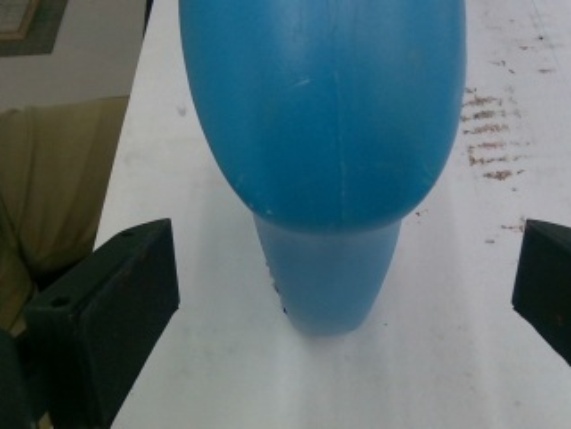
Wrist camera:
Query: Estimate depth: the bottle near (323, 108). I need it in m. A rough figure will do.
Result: 0.06 metres.
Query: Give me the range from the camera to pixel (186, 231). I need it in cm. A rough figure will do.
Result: 23 centimetres.
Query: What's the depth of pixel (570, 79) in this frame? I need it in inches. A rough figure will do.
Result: 10 inches.
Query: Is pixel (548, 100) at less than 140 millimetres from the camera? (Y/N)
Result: N.
